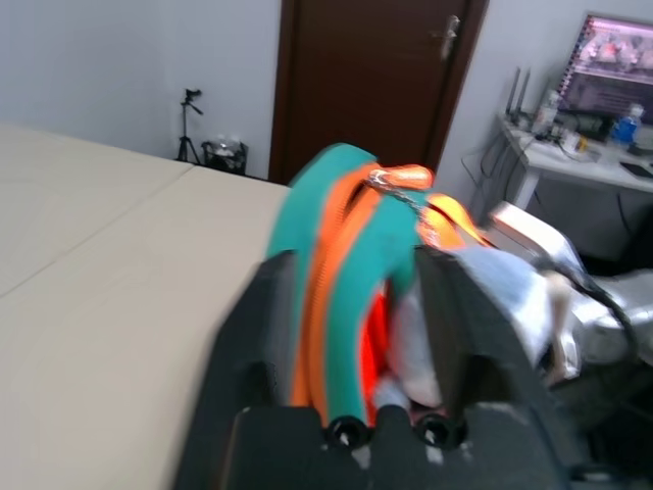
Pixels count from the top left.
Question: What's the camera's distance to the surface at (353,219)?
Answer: Looks like 20.1 centimetres.

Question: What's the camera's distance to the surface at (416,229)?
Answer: Looks like 20.9 centimetres.

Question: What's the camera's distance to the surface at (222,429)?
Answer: Looks like 6.6 centimetres.

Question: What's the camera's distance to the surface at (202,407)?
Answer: Looks like 7.0 centimetres.

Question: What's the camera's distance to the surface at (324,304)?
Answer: Looks like 18.2 centimetres.

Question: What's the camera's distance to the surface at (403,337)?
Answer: Looks like 18.6 centimetres.

